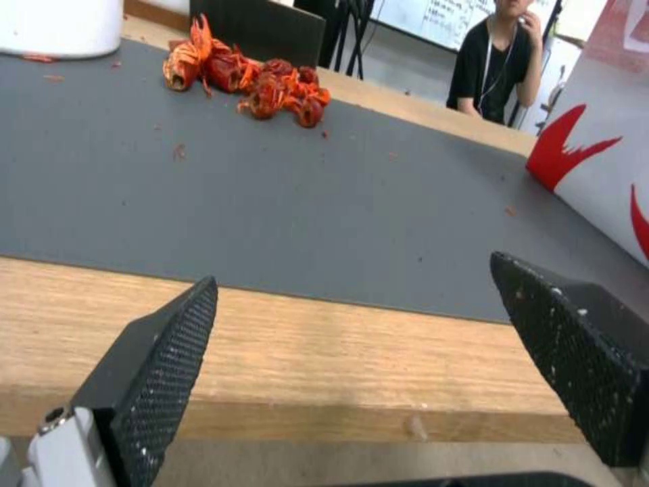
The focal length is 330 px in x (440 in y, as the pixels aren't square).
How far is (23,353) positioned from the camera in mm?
127

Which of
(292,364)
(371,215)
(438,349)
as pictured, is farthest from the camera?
(371,215)

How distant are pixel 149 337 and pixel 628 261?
483 mm

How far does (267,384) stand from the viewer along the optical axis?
146 mm

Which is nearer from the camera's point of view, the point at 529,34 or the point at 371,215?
the point at 371,215

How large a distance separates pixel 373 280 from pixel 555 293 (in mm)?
134

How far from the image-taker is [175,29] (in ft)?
1.967

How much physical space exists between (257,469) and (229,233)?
811mm

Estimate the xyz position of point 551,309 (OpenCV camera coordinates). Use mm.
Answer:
(61, 13, 88)

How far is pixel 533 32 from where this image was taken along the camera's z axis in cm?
177.0

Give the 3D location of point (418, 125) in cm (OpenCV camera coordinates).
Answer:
(16.3, -15.7, 56.8)

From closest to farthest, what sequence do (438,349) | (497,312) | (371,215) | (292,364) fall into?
(292,364) < (438,349) < (497,312) < (371,215)

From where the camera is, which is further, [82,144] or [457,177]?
[457,177]

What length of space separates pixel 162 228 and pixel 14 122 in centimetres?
14.3

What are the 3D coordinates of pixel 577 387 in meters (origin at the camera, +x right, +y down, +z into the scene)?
(0.062, 0.026, 0.080)

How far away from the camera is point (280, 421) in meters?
0.146

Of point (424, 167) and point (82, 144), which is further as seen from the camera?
point (424, 167)

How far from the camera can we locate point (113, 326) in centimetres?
14.5

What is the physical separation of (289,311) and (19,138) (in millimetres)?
211

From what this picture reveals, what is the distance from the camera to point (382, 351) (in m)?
0.178

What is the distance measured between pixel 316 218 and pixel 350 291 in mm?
67

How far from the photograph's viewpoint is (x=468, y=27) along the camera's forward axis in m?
2.606

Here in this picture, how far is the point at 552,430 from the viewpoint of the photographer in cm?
18.0
